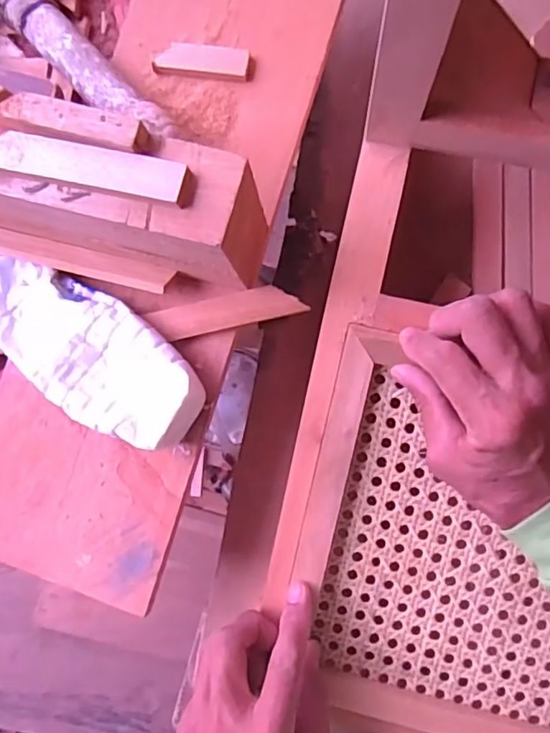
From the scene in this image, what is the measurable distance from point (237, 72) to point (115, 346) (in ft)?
0.689

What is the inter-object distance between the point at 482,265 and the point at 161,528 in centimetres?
31.7

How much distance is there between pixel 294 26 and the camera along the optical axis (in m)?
0.403

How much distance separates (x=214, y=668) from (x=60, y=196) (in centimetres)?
29.4

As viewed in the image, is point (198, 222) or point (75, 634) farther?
point (75, 634)

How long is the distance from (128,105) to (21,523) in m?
0.290

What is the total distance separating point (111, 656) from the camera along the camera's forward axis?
1152 mm

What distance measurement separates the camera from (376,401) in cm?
38.8

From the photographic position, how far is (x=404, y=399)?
0.385m

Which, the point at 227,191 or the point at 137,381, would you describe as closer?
the point at 227,191

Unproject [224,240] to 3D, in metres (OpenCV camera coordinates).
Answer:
(-0.026, -0.065, 0.295)

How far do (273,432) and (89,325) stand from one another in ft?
0.570

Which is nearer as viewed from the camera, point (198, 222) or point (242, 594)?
point (198, 222)

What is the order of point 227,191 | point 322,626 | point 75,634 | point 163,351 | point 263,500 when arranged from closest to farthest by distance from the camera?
point 227,191
point 163,351
point 322,626
point 263,500
point 75,634

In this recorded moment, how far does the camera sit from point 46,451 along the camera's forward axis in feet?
1.289

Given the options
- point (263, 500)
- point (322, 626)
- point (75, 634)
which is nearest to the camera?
point (322, 626)

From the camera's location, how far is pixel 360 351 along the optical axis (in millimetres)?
376

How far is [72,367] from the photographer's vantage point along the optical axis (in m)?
0.373

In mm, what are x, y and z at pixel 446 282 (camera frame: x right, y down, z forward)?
(138, -68, 461)

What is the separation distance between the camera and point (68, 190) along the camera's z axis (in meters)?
0.302

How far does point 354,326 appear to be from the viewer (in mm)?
376

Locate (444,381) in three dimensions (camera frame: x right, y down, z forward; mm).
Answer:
(93, 8, 318)

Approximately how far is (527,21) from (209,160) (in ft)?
1.158
